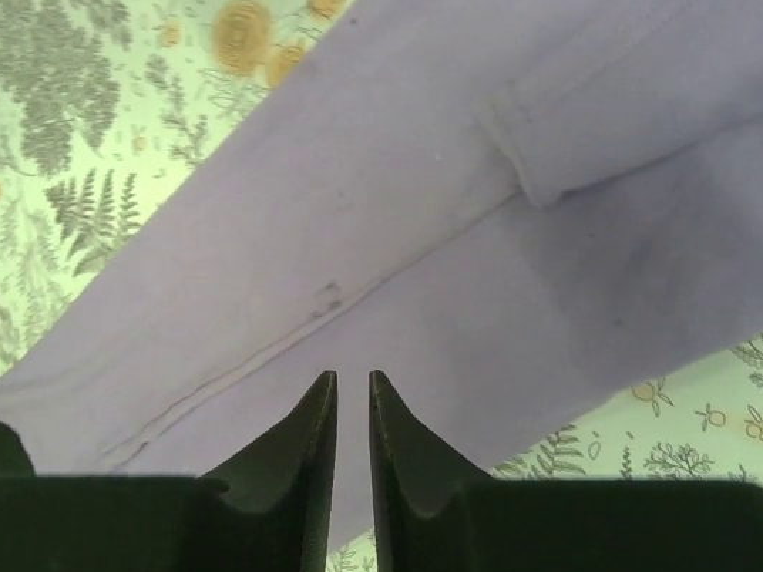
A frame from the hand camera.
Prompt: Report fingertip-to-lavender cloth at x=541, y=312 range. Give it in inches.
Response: 4.9 inches

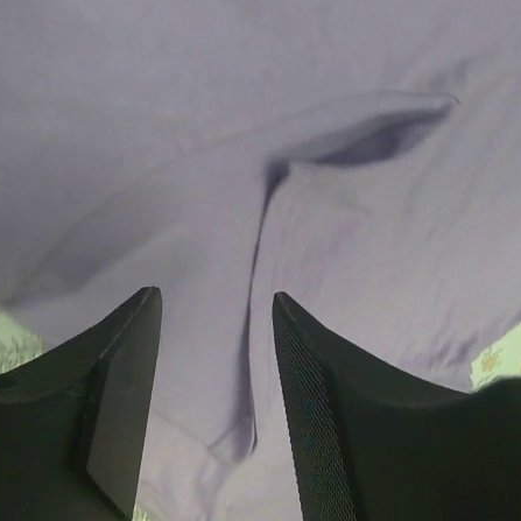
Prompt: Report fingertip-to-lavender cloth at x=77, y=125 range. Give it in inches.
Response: 3.0 inches

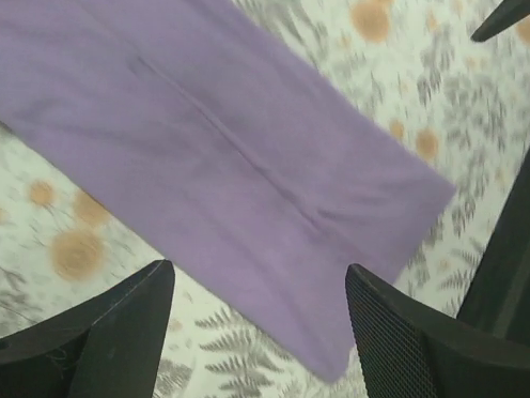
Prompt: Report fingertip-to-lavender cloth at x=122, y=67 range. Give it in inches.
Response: 11.0 inches

